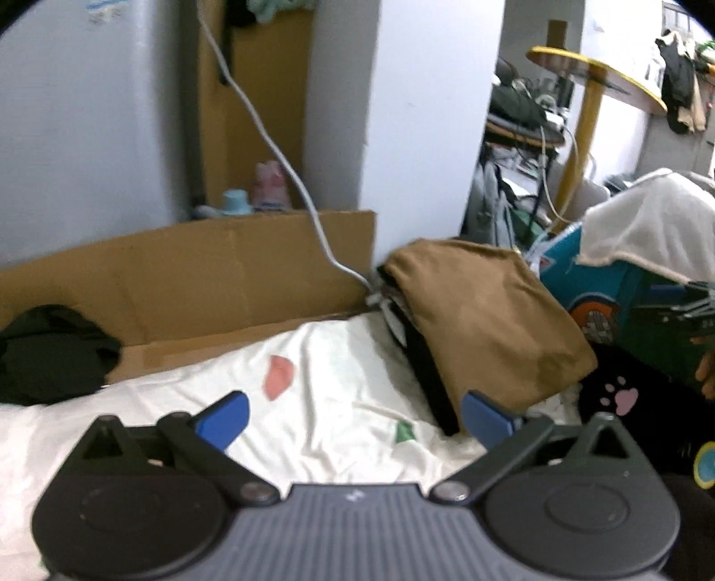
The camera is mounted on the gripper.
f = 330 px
From where the picture was taken, the cardboard sheet seen at (201, 276) is about 519 millimeters away.
Relative to the camera, the white printed bedsheet seen at (321, 402) sits at a depth of 473 millimeters.
The depth gap between the folded brown garment seen at (487, 313) and the farther spot at (506, 109) is 125 millimeters.
The spot at (303, 117) is at a depth of 690 millimeters.
The spot at (506, 109) lies at a distance from the cardboard sheet seen at (201, 276) of about 764 millimeters.
